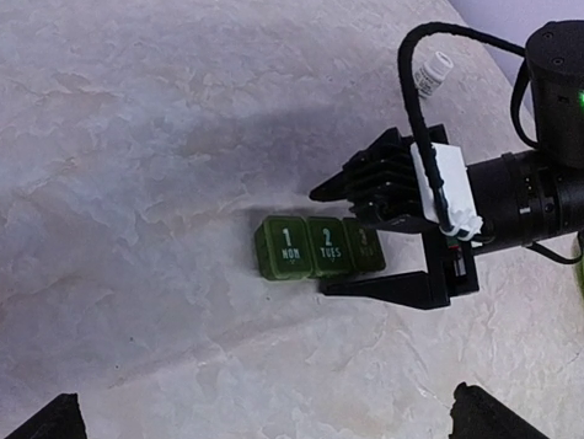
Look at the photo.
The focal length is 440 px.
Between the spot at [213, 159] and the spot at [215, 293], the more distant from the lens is the spot at [213, 159].
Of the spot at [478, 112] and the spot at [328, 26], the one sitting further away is the spot at [478, 112].
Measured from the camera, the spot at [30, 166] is 23.3 cm away.
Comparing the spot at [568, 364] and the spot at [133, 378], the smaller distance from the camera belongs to the spot at [133, 378].
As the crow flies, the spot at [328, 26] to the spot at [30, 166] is 34.7 cm.
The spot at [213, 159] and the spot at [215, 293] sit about 9.7 cm from each other.
